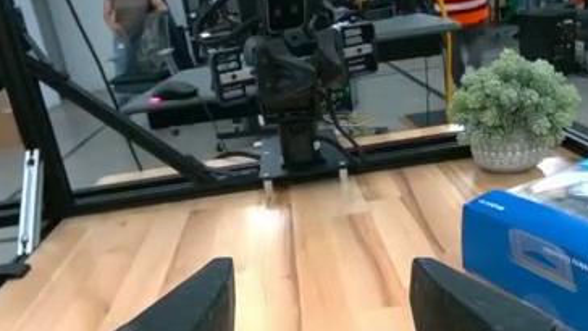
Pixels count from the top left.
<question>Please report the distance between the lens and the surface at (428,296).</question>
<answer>9.5 cm or so.</answer>
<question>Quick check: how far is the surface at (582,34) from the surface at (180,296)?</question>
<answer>Roughly 529.4 cm in a straight line.</answer>
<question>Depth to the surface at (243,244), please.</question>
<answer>It's roughly 59.1 cm from the lens.</answer>
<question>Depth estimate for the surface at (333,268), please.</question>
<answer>51.1 cm from the camera.</answer>
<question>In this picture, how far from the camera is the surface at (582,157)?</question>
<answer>I'd estimate 68.4 cm.</answer>
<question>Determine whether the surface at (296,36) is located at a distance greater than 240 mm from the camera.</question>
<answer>yes</answer>
